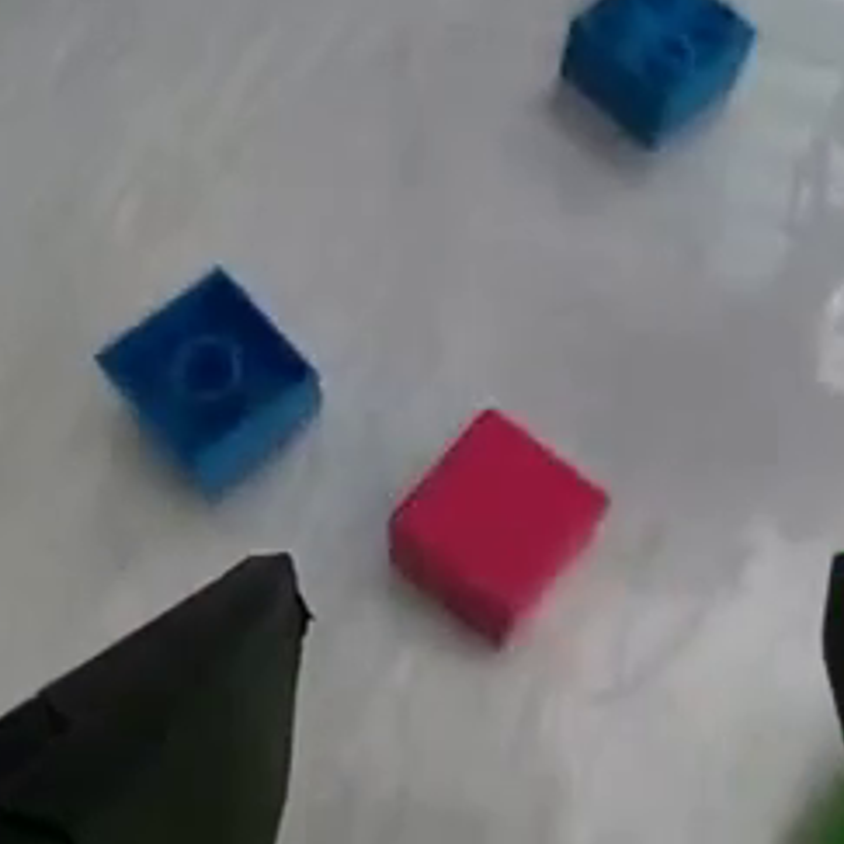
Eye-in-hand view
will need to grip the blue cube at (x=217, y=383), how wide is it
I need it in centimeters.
Approx. 3.3 cm.
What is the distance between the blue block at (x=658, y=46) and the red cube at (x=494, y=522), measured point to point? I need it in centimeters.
Approx. 12.3 cm.
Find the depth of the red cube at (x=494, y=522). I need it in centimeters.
Approx. 20.5 cm.
